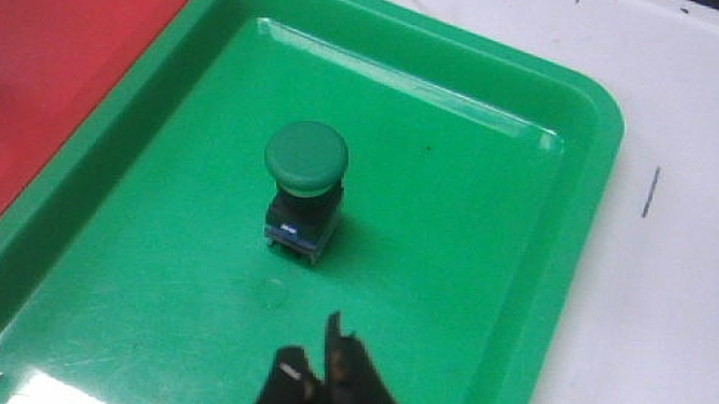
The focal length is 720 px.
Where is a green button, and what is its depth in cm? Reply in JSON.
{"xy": [307, 154], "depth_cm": 32.6}
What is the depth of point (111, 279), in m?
0.371
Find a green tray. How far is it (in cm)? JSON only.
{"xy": [87, 360], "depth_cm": 34.8}
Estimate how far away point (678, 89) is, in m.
0.453
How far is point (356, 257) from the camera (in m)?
0.383
